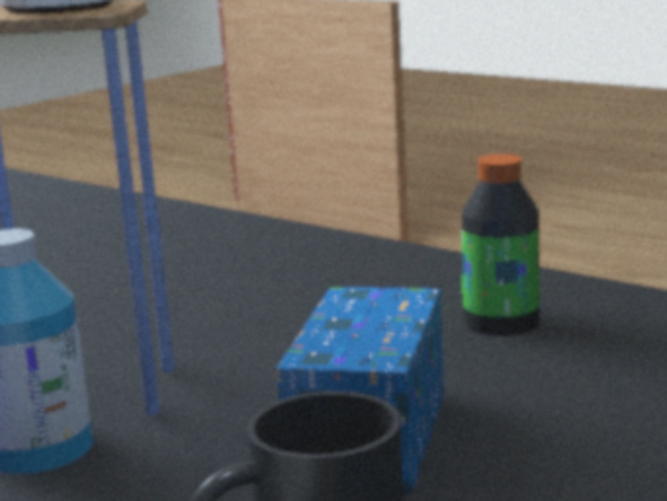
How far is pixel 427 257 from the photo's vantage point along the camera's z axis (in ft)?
3.396

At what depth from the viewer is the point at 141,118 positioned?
774 millimetres

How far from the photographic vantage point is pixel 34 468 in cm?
69.3

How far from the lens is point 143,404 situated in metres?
0.776
